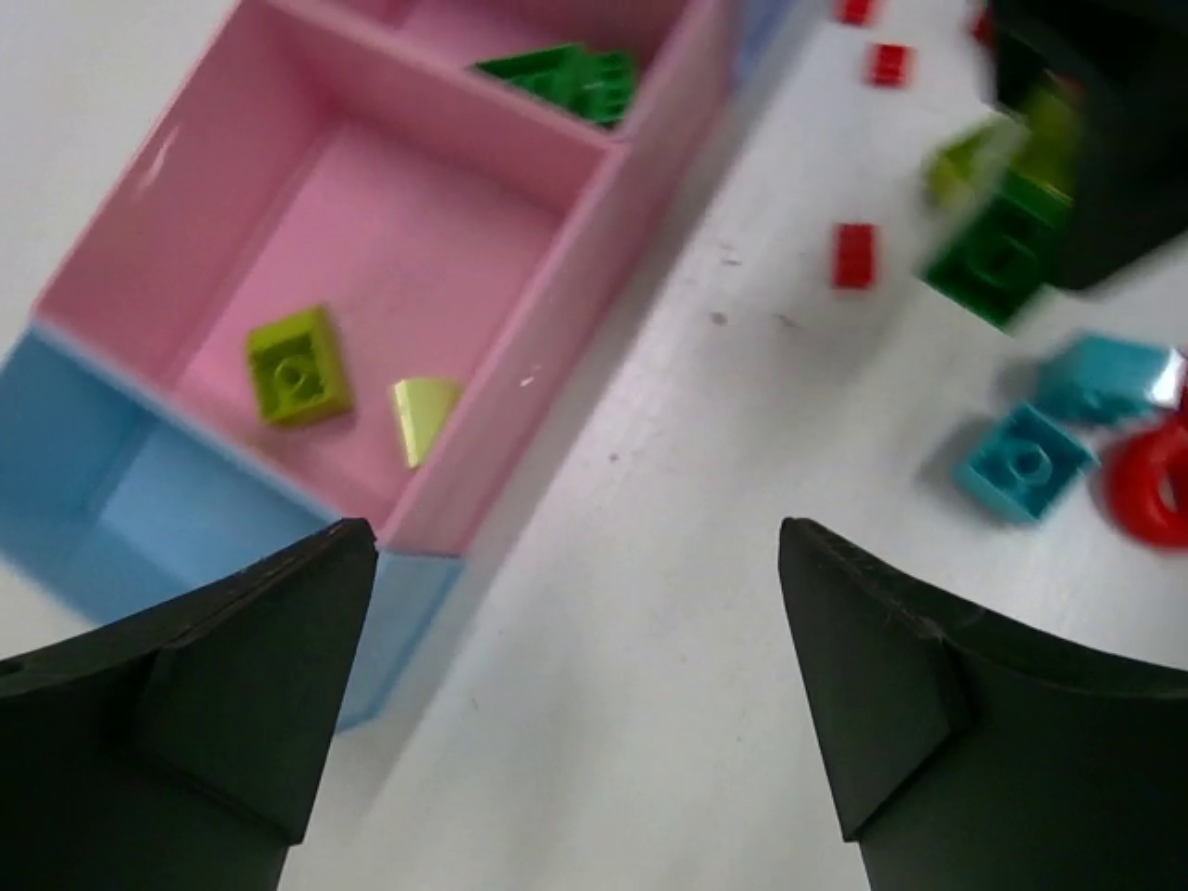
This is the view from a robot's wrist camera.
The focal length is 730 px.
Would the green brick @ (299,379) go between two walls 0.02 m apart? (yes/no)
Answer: no
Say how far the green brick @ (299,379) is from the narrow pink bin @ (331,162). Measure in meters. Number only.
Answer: 0.107
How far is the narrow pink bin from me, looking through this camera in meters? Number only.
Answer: 0.330
